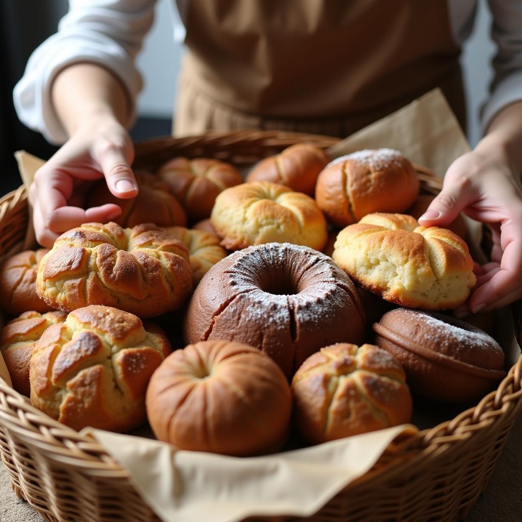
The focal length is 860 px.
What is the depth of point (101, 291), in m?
0.613
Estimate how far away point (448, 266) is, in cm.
61.8
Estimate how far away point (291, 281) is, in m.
0.642
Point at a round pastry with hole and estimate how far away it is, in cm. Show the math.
Pixel: (276, 303)
Endpoints: (191, 299), (362, 307)
Size in pixels = √((362 - 191)² + (307 - 299)²) = 171 px
True size ≈ 12.0 cm
Distance = focal length · true size / size in pixels = 860 · 12.0 / 171 = 60.4 cm
